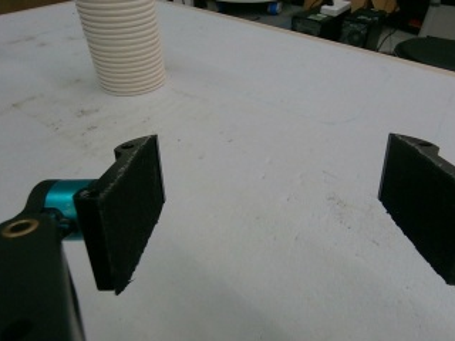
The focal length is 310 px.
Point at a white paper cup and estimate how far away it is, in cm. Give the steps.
Location: (118, 20)
Endpoints: (89, 50), (158, 40)
Apparent size = sqrt((158 - 89)^2 + (50 - 40)^2) = 70 px
Real size: about 6.8 cm
Depth = focal length * real size / apparent size = 310 * 6.8 / 70 = 30.1 cm
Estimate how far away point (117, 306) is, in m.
0.160
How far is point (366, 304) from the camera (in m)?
0.164
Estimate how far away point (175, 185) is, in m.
0.227
